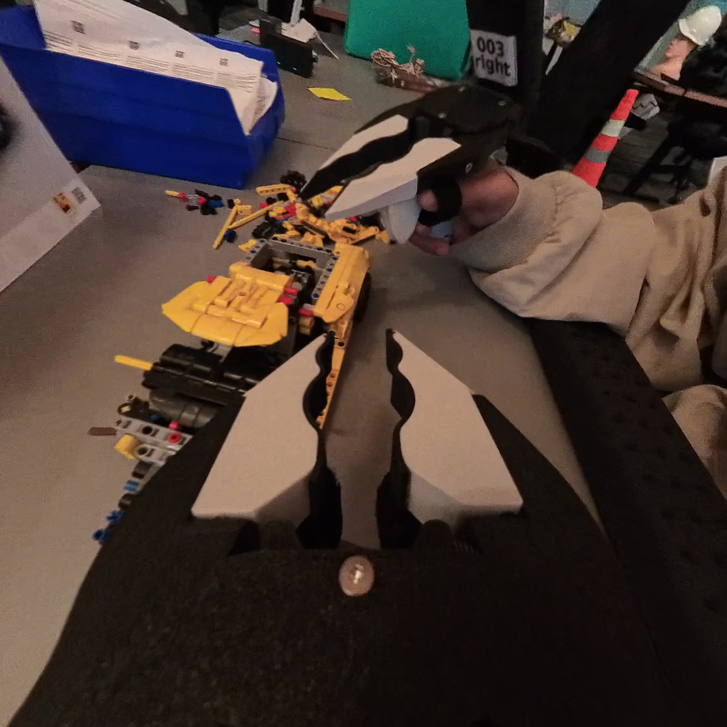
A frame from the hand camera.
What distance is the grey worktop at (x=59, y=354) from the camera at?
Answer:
216 millimetres
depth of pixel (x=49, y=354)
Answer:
214 millimetres
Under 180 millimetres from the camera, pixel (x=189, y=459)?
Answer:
yes
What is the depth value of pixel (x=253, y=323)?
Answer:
173 millimetres
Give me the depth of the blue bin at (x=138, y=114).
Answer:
321 millimetres
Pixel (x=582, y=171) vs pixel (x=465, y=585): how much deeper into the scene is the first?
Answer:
1591 millimetres
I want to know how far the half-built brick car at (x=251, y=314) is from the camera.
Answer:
175 millimetres
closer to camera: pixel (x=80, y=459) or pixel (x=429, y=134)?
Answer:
pixel (x=80, y=459)
